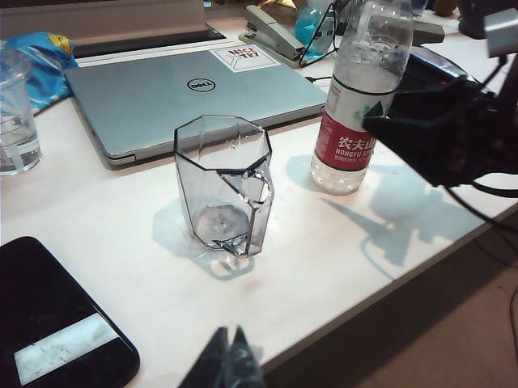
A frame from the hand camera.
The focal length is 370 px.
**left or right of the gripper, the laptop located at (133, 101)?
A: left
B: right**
A

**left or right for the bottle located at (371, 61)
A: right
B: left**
A

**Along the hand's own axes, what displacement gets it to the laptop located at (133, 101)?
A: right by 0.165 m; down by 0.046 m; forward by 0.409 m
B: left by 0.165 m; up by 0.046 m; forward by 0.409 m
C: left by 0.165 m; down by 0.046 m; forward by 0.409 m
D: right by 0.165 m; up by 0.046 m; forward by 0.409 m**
C

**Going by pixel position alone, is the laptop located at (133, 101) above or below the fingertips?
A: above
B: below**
A

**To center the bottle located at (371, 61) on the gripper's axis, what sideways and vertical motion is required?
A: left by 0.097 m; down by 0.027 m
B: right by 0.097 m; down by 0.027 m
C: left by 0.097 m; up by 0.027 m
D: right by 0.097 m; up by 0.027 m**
D

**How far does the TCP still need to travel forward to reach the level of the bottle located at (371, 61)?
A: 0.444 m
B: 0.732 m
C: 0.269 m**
C

